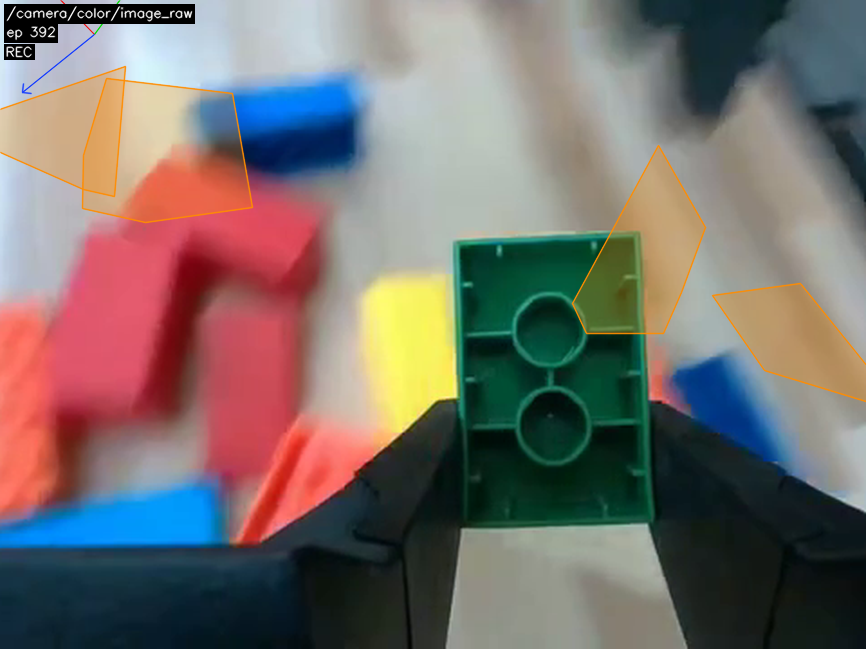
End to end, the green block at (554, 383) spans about 0.047 m.
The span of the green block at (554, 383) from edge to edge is 0.030 m.
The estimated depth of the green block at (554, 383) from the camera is 0.095 m.
